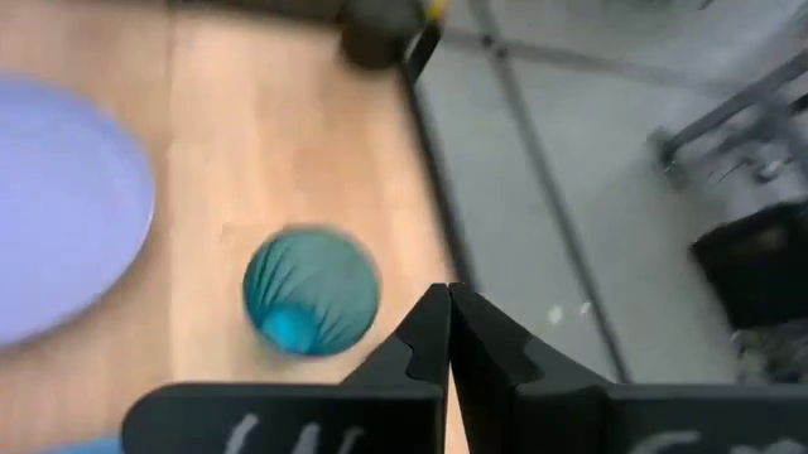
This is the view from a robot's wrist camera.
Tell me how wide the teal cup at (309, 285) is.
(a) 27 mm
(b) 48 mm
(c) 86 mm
(c)
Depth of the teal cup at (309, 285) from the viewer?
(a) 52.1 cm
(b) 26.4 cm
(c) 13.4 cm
(b)
